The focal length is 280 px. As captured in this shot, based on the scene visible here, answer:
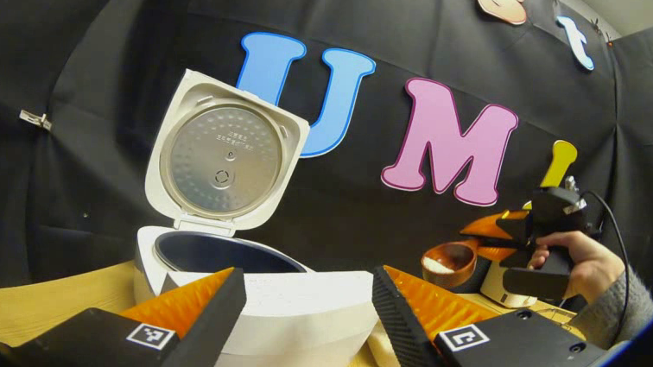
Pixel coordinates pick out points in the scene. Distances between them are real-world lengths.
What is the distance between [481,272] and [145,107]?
1.121m

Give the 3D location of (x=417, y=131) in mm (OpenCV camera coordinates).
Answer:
(221, -136, 629)

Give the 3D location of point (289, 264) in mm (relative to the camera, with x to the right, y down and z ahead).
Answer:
(-55, 145, 413)

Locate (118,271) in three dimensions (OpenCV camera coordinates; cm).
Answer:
(-34.9, 19.0, 35.7)

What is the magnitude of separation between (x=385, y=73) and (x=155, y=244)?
2.021 feet

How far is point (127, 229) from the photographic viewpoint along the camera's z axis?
0.624 meters

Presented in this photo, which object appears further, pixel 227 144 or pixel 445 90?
pixel 445 90

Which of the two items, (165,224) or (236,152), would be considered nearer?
(236,152)

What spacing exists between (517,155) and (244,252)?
2.407 feet

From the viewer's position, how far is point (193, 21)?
22.33 inches

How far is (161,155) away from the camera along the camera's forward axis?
33.3 cm

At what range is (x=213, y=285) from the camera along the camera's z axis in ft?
0.411

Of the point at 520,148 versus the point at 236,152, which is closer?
the point at 236,152

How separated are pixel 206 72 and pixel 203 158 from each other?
1.195ft

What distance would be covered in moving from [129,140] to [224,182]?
43.0 cm

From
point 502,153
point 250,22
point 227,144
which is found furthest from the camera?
point 502,153

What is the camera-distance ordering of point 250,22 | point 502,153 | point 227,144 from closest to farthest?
point 227,144
point 250,22
point 502,153

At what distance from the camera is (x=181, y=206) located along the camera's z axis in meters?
0.385

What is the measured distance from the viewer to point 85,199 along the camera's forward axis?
529 millimetres

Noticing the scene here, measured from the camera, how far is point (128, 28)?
1.784 ft

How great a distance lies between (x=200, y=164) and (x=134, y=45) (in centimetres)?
58.3

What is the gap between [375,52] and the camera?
1.972ft

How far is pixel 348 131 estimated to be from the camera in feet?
2.066
